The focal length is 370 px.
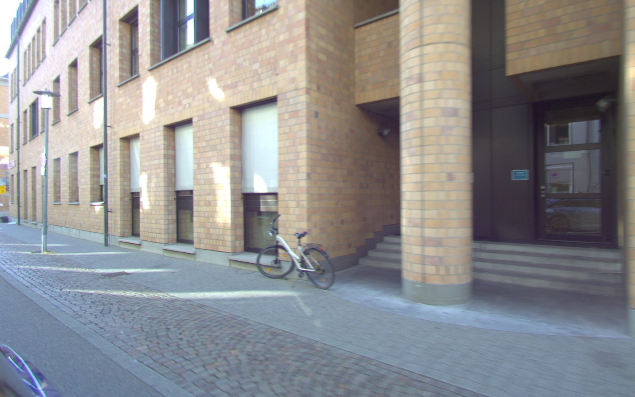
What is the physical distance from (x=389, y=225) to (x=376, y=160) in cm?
164

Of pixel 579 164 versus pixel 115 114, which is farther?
pixel 115 114

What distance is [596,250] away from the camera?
20.4 ft

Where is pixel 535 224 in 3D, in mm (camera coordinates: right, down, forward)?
(4545, 526, 7600)

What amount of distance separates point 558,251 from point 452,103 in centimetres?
373

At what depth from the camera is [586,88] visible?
7.02 m

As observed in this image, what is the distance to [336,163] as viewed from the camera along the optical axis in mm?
7298

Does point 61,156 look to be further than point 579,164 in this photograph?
Yes

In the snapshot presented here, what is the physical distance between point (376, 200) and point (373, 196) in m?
0.21

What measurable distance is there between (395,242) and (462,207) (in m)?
3.61

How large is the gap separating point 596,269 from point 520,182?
243cm

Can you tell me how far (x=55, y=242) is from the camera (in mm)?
14290

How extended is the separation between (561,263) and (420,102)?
3800 millimetres

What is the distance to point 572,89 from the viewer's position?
282 inches

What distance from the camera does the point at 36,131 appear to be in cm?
2246

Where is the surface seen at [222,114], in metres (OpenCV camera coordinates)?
(-2.11, -1.81, 8.14)

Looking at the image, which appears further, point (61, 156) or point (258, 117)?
point (61, 156)

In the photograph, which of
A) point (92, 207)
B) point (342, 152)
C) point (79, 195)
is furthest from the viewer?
point (79, 195)

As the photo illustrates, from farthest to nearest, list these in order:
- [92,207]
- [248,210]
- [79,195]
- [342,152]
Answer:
[79,195] → [92,207] → [248,210] → [342,152]

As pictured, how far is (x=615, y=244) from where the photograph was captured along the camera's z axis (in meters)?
6.69

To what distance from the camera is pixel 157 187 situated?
397 inches

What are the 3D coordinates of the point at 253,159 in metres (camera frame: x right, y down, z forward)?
(-1.38, -0.82, 7.93)

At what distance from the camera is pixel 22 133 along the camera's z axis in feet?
81.0
